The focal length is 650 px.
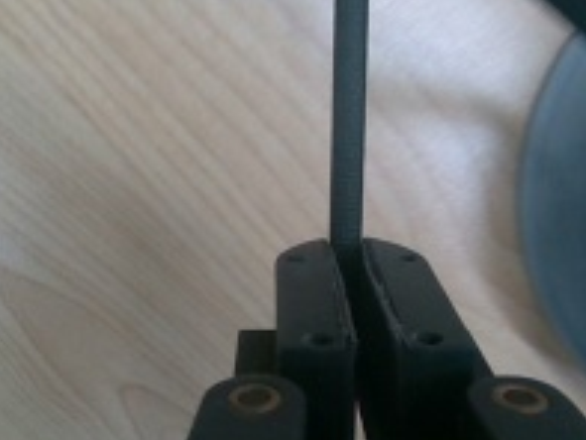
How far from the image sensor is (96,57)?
196mm

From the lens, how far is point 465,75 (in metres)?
0.197

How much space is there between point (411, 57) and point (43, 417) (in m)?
0.163

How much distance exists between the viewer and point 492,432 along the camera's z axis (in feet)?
0.210

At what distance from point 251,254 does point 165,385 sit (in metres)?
0.051

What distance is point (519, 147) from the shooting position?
0.199 metres

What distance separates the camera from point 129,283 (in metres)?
0.202

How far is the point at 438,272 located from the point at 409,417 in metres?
0.134

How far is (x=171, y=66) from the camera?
0.196m

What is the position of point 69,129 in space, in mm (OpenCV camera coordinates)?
(-68, -27, 198)

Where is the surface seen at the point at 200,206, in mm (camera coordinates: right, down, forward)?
(-29, -4, 200)

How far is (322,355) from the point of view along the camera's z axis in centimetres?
7.3

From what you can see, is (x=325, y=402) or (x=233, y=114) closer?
(x=325, y=402)

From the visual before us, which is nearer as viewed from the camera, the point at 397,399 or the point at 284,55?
the point at 397,399

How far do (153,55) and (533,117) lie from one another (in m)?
0.115

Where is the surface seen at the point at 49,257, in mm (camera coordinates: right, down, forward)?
(-76, 12, 201)

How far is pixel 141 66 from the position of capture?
0.196m

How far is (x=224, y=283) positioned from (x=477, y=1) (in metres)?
0.114

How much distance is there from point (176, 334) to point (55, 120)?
0.076 meters

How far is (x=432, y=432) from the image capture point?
74mm

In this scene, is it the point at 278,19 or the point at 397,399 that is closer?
the point at 397,399
